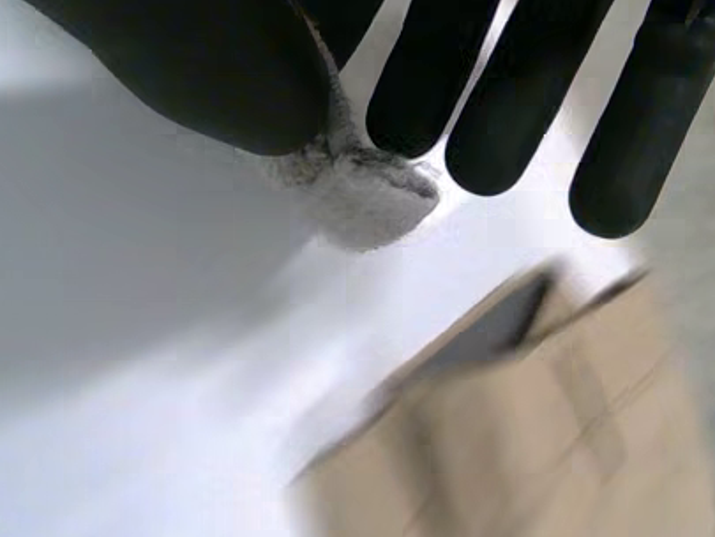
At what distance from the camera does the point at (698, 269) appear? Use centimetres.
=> 56.5 cm
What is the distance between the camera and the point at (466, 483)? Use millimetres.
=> 220 mm
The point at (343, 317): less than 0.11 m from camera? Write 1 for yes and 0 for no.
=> 0
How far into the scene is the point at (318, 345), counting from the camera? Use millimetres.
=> 264 mm
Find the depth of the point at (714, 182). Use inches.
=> 21.1 in
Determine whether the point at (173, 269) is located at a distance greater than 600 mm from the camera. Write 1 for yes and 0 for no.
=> 0
